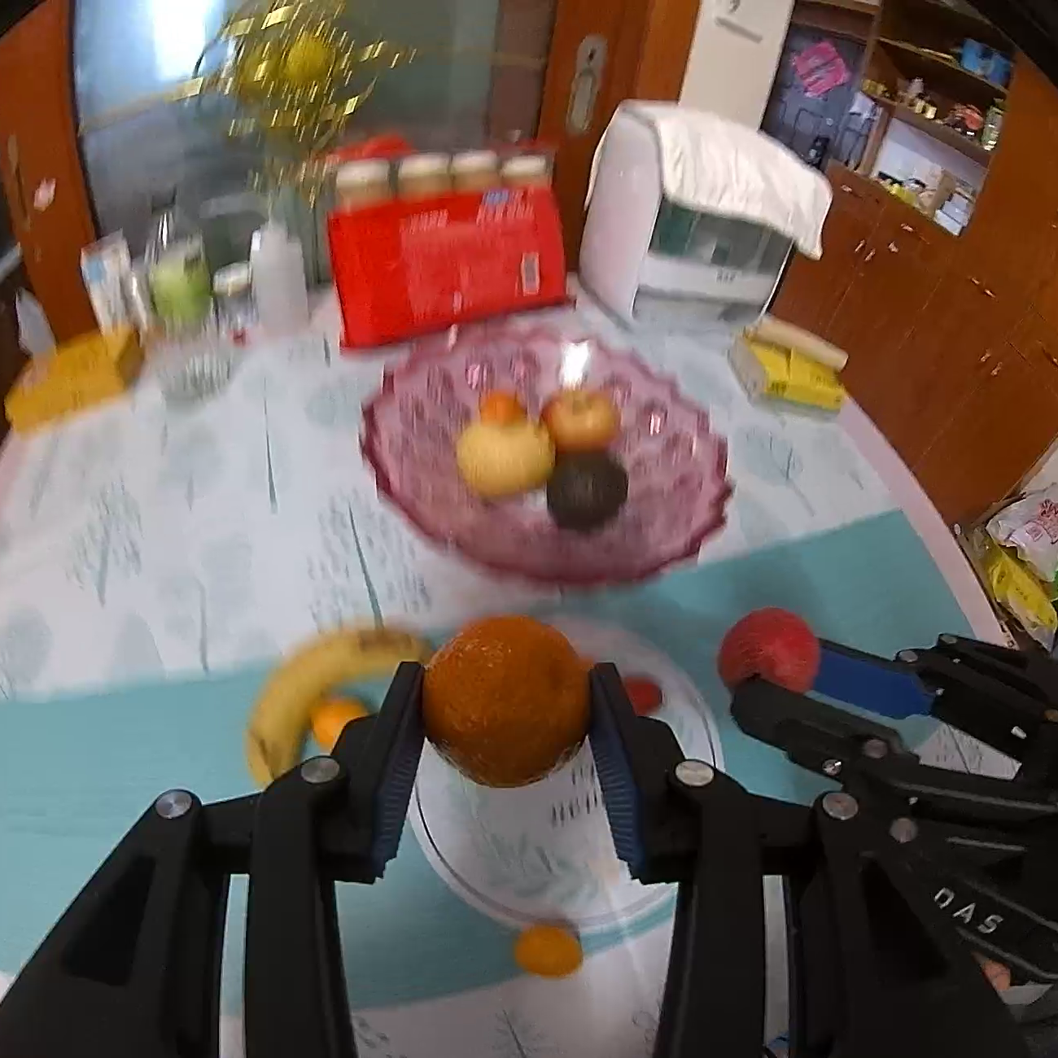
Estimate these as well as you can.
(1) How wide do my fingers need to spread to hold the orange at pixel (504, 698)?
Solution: Roughly 4 centimeters
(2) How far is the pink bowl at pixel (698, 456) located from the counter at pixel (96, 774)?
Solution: Roughly 51 centimeters
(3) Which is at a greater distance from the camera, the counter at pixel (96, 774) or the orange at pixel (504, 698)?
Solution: The counter
